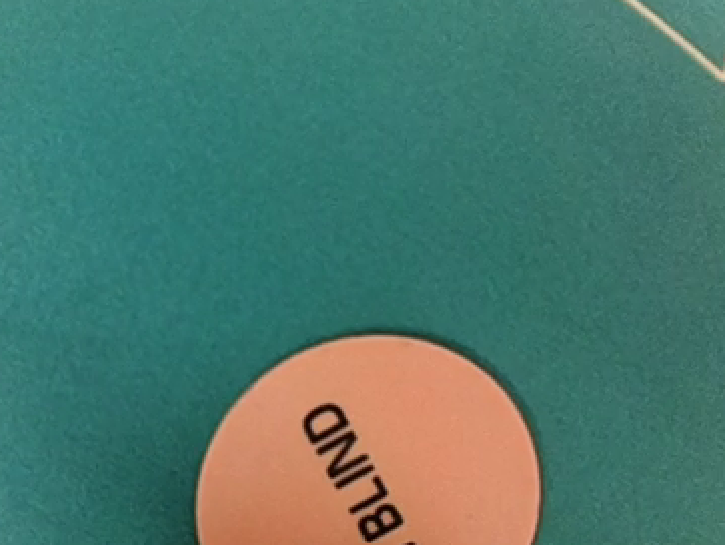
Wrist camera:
### I'd like the distance from the camera to the spot at (77, 129).
From the lens, the spot at (77, 129) is about 9.0 cm away.

### What's the 3D distance the spot at (459, 67) to the spot at (395, 463)?
Measured point to point, the spot at (459, 67) and the spot at (395, 463) are 5.9 cm apart.

### How much is the distance from the spot at (77, 129) to the spot at (85, 217)?
From the spot at (77, 129) to the spot at (85, 217) it is 1.3 cm.

### I'm checking: the spot at (485, 49) further than 5 cm from the camera?
Yes.

### So how far away from us is the spot at (395, 463) in this picture?
The spot at (395, 463) is at a depth of 9.5 cm.

### At what distance from the camera does the spot at (459, 67) appear?
From the lens, the spot at (459, 67) is about 10.0 cm away.

### Compute the norm of the vector from the spot at (485, 49) to the spot at (83, 127).
The estimated distance from the spot at (83, 127) to the spot at (485, 49) is 6.1 cm.

